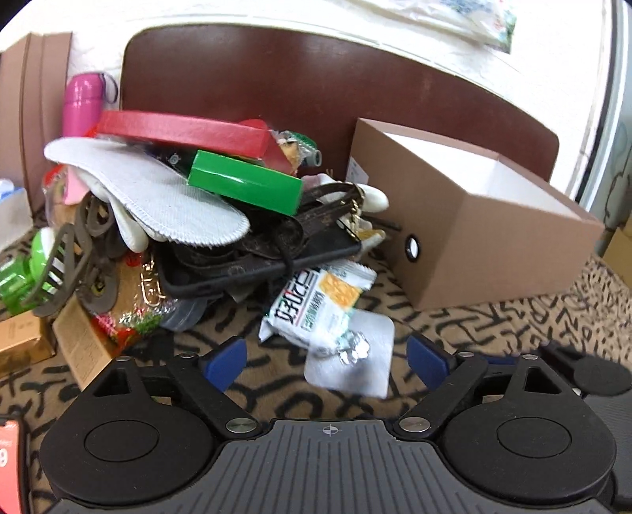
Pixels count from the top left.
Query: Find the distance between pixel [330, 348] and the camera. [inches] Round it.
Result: 7 in
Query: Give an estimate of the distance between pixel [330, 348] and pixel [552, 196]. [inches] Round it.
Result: 17 in
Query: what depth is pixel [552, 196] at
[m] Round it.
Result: 0.36 m
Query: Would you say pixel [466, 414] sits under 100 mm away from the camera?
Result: yes
